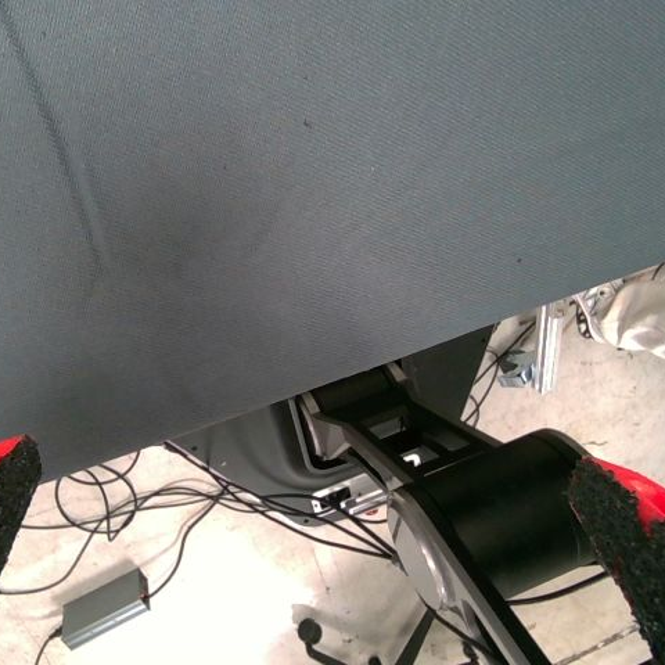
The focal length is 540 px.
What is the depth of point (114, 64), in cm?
13.8
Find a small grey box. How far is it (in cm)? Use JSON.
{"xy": [117, 601], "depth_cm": 120.7}
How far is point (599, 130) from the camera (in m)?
0.18
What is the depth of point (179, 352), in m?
0.17
